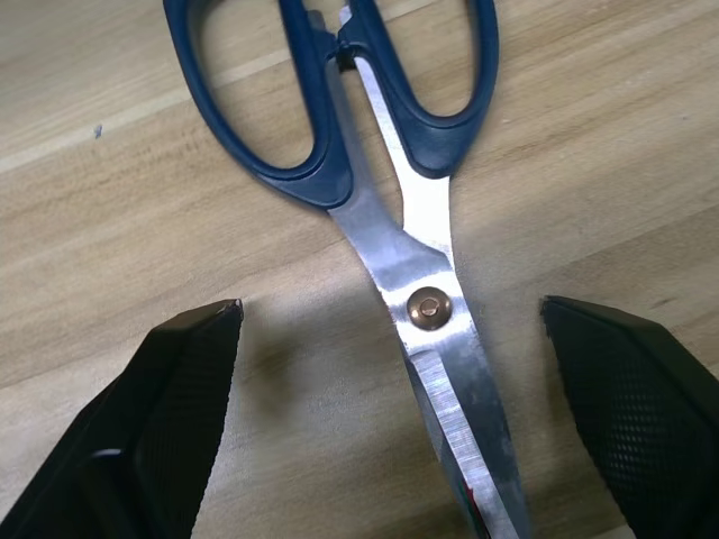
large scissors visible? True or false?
True
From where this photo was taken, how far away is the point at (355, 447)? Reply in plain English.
10.3 cm or so.
